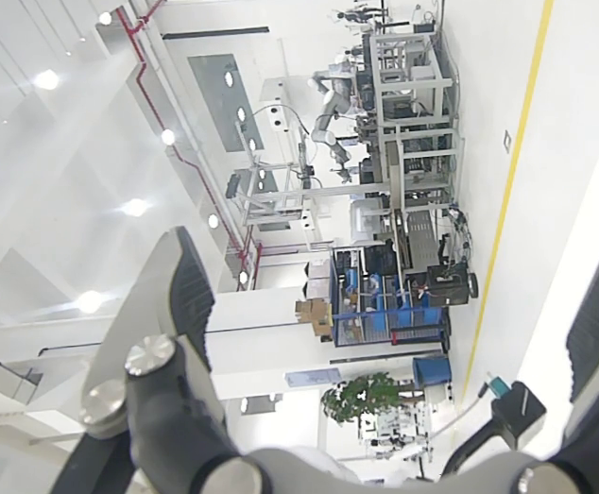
[request] How far from the camera would you say pixel (560,68) is?
1: 7.10 m 2: 1.70 m 3: 3.47 m
[reply] 2
[request] How far from the camera would you say pixel (251,300) is?
1: 10.14 m 2: 6.75 m
[reply] 2
[request] How far from the camera would you say pixel (289,300) is?
1: 6.60 m 2: 11.35 m
[reply] 1
[request] How far from the camera would you say pixel (503,240) is?
1: 1.99 m 2: 2.93 m 3: 4.33 m
[reply] 2
[request] How far from the camera would you say pixel (57,392) is?
1: 2.59 m 2: 3.98 m 3: 1.68 m 4: 6.12 m
[reply] 2
[request] How far from the camera would you say pixel (50,97) is?
1: 10.29 m 2: 22.35 m 3: 4.73 m 4: 2.18 m
[reply] 3
[request] how about pixel (242,383), is it farther than 4 m from the camera
1: Yes 2: No
[reply] 1
